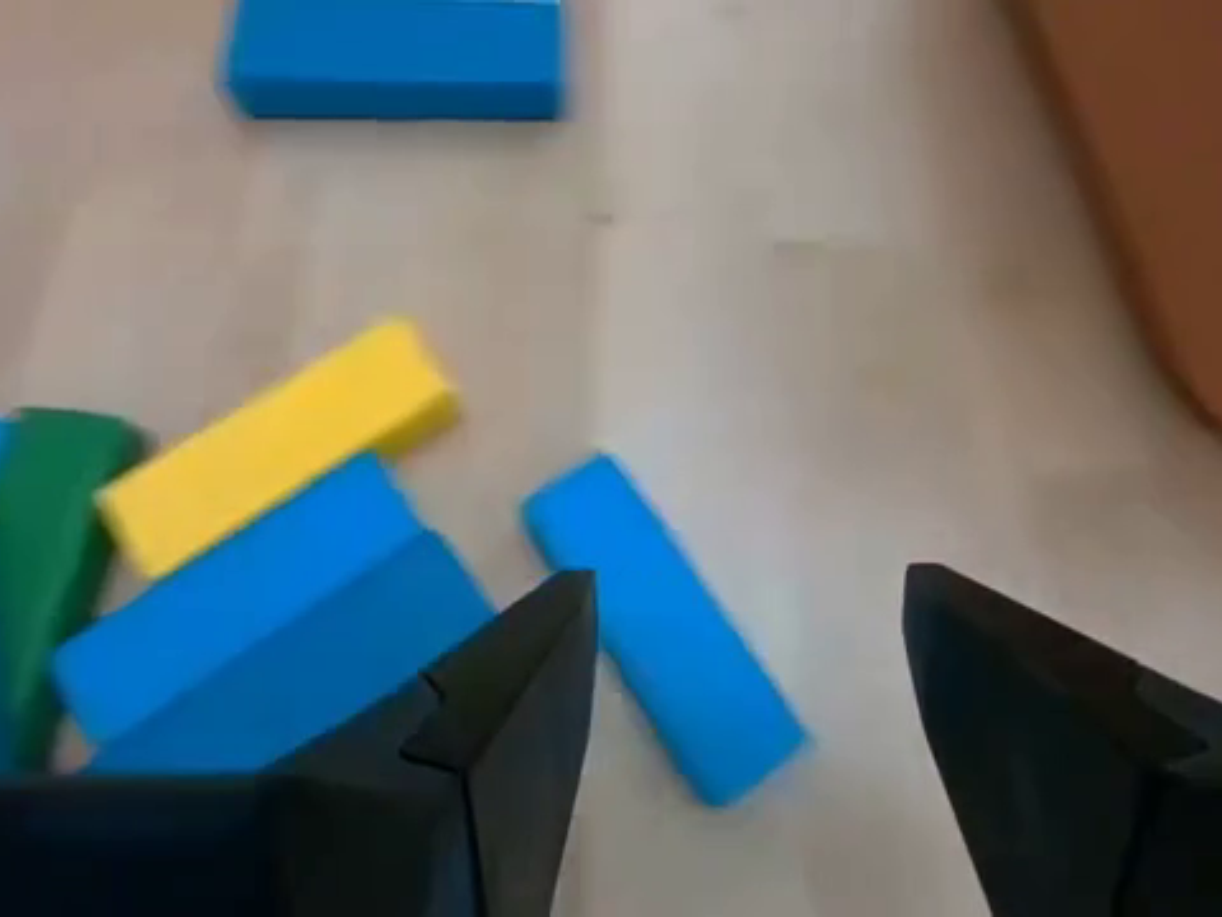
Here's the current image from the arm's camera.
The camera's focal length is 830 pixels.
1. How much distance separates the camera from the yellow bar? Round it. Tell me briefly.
About 18 cm from the camera.
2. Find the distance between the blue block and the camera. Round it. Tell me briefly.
Maybe 17 cm.
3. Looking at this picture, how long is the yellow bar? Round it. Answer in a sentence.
It's about 8 cm long.
